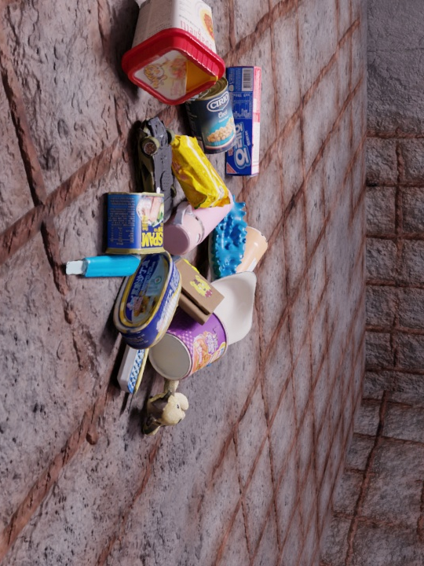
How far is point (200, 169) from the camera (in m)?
1.11
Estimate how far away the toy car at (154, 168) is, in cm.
106.1
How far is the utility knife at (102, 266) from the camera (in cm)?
95.9
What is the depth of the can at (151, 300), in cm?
103.7
